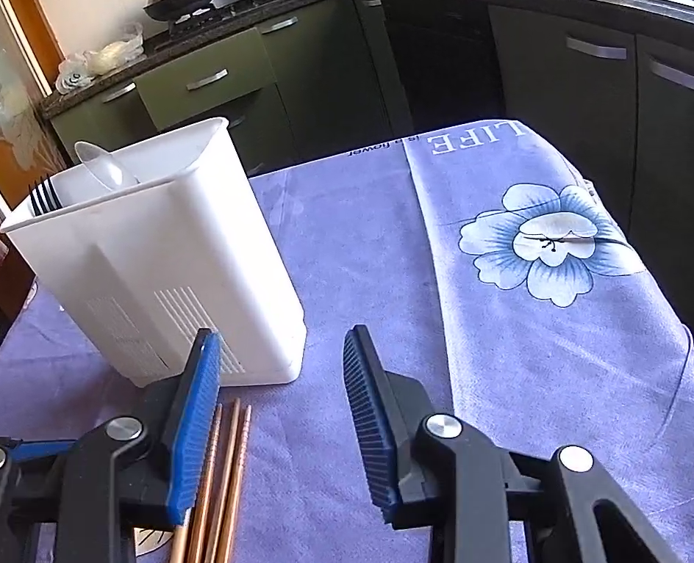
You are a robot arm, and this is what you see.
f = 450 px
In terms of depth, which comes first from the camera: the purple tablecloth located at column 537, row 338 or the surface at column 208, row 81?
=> the purple tablecloth located at column 537, row 338
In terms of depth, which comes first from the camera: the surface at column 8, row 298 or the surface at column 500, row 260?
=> the surface at column 500, row 260
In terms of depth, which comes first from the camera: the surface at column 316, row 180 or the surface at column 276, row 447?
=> the surface at column 276, row 447
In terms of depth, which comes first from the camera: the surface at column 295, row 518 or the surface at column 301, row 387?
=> the surface at column 295, row 518
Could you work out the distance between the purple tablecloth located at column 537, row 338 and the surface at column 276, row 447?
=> 167 mm
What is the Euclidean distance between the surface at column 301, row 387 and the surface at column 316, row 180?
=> 259 mm
